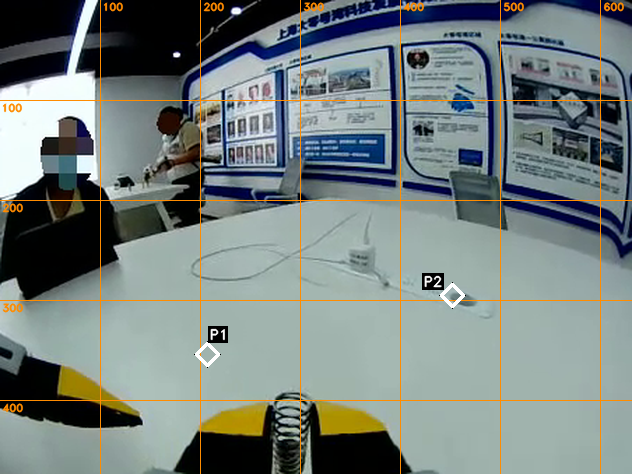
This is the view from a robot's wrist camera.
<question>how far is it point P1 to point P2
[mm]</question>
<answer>329</answer>
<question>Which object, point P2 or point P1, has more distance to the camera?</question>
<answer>point P2</answer>
